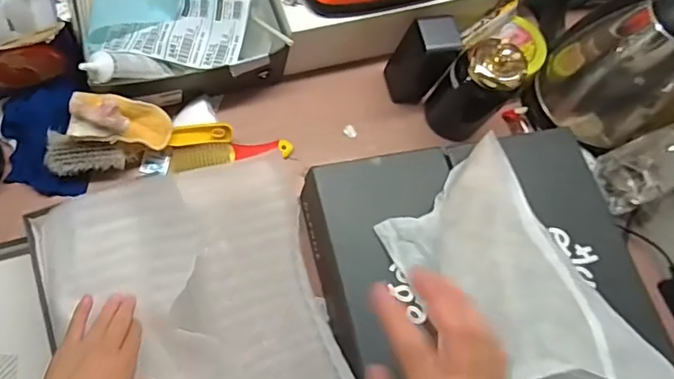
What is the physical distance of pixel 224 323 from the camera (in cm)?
50.8

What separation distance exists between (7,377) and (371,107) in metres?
0.569

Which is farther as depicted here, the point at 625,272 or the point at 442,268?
the point at 625,272

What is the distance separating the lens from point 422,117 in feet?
2.485

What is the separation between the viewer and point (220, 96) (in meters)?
0.693

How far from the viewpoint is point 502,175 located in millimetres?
585

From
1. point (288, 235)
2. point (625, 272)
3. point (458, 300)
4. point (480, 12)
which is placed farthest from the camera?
point (480, 12)

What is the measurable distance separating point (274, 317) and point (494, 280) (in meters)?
0.208

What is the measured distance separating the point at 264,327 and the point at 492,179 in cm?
27.7

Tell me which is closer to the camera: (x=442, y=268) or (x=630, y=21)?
(x=442, y=268)

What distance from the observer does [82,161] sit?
59.1cm

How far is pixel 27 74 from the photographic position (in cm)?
57.2

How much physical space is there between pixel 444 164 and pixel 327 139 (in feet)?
0.570

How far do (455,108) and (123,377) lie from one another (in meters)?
0.516

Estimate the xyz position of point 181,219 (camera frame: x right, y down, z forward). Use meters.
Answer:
(-0.160, 0.031, 0.513)

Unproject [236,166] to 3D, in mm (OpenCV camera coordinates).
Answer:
(-115, -25, 573)

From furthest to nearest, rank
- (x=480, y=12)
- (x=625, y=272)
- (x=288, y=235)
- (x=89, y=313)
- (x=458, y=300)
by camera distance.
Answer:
(x=480, y=12) → (x=625, y=272) → (x=288, y=235) → (x=89, y=313) → (x=458, y=300)

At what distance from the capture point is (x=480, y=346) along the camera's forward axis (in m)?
0.346

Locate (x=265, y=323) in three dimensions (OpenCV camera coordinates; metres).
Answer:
(-0.075, 0.134, 0.530)

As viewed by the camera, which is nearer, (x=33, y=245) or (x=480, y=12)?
(x=33, y=245)

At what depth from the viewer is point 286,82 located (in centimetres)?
74.3

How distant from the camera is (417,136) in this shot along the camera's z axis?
751 millimetres

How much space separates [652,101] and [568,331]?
1.248 feet
